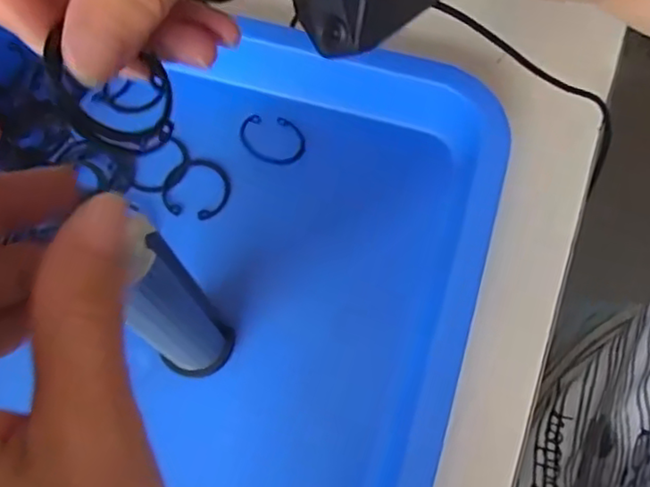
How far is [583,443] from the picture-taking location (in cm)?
34.6

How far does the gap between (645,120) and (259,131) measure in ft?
1.157

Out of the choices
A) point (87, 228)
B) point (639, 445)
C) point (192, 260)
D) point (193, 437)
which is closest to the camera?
point (87, 228)

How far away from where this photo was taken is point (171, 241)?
341mm

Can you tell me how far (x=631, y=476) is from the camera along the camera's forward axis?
270 millimetres

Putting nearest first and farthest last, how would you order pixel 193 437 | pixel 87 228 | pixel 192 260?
pixel 87 228, pixel 193 437, pixel 192 260

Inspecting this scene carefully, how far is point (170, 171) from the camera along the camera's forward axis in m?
0.357

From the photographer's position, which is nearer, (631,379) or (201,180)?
(631,379)

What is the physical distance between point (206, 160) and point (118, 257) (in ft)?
0.710

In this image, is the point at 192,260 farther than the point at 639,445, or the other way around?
the point at 192,260

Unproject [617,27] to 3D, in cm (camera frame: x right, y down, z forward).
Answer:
(16.7, -12.4, 35.8)

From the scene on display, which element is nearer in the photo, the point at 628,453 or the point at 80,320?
the point at 80,320

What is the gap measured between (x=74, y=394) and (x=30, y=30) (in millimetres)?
94

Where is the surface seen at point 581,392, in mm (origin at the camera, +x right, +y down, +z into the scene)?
(150, 88, 369)

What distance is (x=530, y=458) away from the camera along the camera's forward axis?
1.240 ft

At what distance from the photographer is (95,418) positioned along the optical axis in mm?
127

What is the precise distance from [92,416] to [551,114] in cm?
30.5

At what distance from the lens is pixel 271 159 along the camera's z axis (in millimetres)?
347

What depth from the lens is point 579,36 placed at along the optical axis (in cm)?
35.8

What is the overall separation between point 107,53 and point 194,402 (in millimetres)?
189

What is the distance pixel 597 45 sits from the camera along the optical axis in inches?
14.23

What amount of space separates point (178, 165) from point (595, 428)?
0.267m

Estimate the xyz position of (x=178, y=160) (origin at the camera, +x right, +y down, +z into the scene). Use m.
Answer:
(-0.081, -0.046, 0.359)
